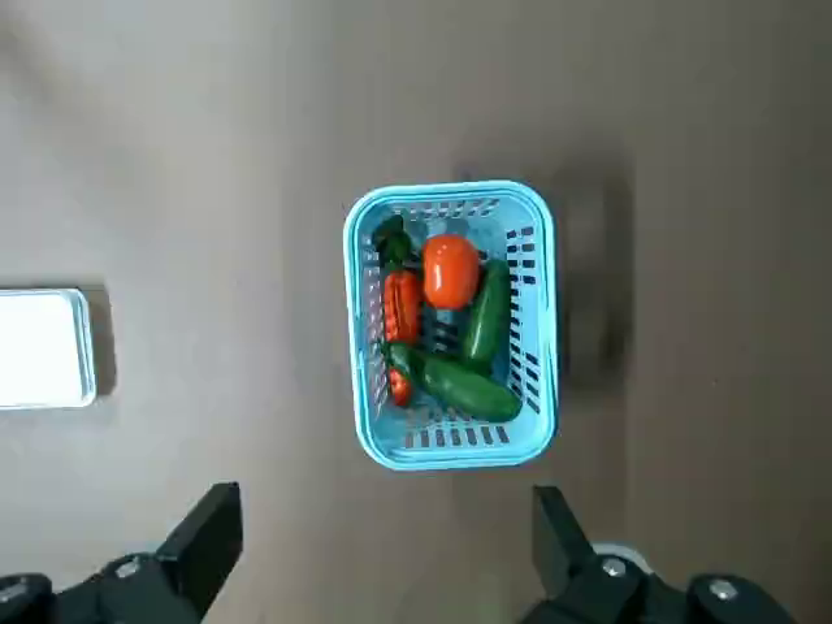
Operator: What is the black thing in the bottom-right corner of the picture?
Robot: Part of a robot gripper
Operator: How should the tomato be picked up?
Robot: Gently, without squeezing hard
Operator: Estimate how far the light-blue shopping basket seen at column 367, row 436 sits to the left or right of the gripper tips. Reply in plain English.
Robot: 1.6 inches to the left, approximately.
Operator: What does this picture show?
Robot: A top-down view of a plastic basket holding several vegetables on a plain surface, with black gripper parts at the bottom and part of a white object at the left edge.
